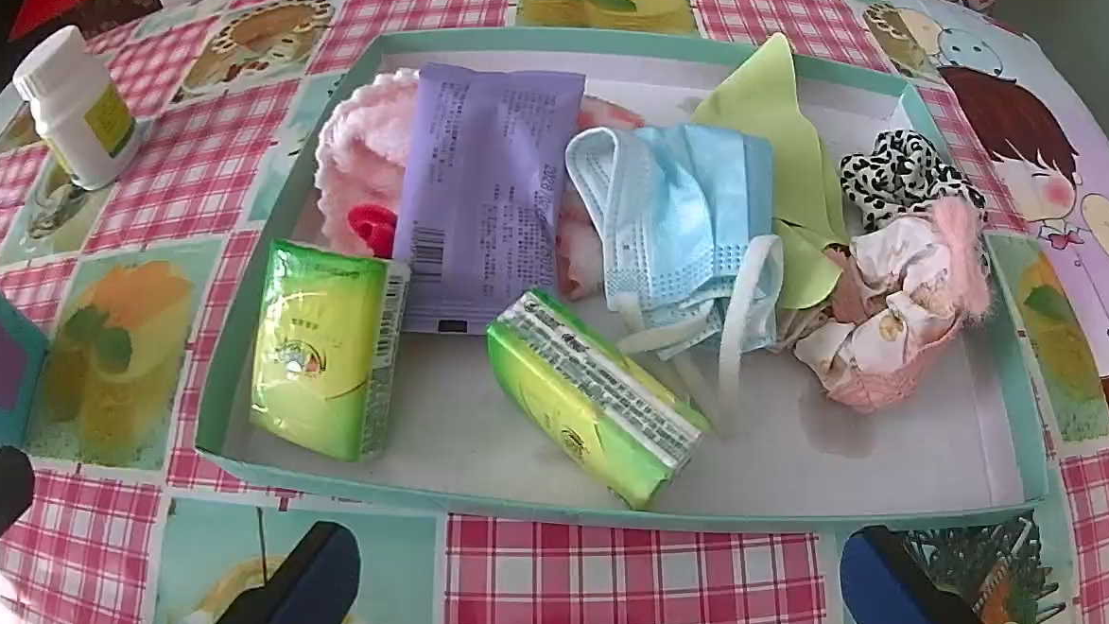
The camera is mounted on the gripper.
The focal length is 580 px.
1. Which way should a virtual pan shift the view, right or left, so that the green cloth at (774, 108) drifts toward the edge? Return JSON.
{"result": "left"}
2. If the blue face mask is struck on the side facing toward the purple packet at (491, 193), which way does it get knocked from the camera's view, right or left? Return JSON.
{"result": "right"}
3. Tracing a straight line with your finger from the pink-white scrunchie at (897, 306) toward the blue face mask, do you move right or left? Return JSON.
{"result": "left"}
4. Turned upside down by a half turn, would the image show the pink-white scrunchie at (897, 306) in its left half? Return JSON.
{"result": "yes"}
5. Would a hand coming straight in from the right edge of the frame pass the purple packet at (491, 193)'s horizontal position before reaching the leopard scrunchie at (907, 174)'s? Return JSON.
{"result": "no"}
